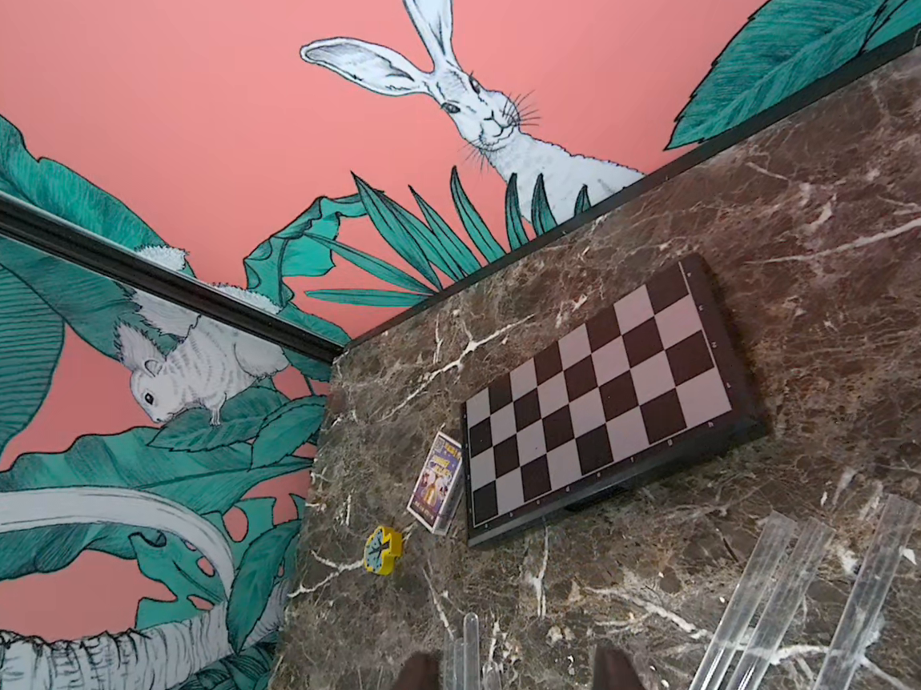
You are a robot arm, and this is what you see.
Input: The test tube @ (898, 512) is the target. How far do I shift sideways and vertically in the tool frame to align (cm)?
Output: 21.6cm to the right, 11.7cm down
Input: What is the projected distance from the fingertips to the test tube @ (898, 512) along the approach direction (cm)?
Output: 17.3cm
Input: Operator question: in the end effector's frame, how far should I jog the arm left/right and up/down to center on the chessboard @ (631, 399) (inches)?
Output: 3.7in to the right, 5.0in down
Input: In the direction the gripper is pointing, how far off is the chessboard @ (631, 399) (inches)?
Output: 12.0in
